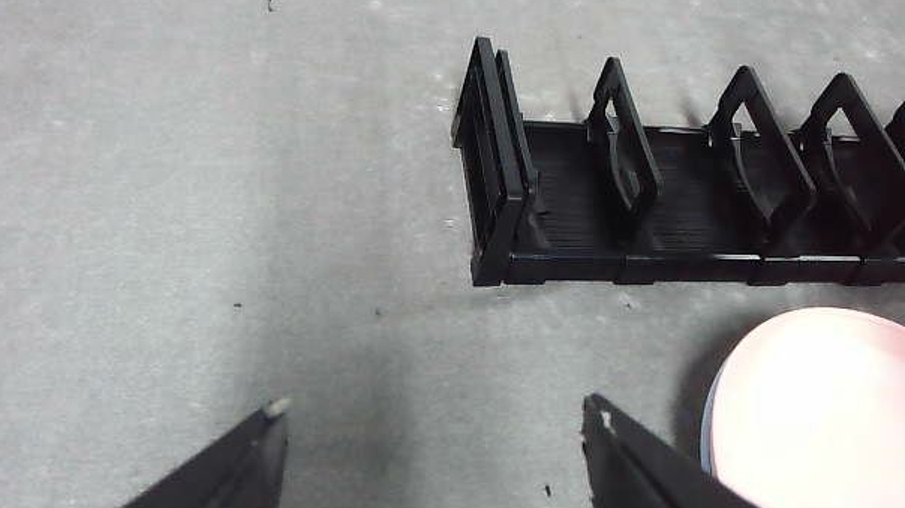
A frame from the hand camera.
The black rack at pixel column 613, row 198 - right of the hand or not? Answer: Yes.
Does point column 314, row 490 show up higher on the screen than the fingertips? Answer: No.
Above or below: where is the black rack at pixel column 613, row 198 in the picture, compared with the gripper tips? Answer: Above.
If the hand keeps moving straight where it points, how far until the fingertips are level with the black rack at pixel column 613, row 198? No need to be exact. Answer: About 29 centimetres.
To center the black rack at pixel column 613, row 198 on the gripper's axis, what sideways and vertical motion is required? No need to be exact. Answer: Right 11 centimetres and down 4 centimetres.
